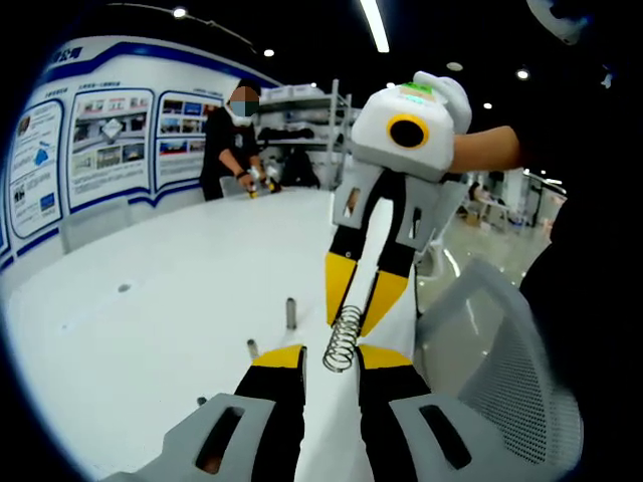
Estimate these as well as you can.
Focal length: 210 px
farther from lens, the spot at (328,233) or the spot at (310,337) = spot at (328,233)
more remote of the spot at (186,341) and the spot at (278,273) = spot at (278,273)
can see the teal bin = No.
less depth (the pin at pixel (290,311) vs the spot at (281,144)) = pin at pixel (290,311)
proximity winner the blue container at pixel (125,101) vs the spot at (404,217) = No blue container in this image.
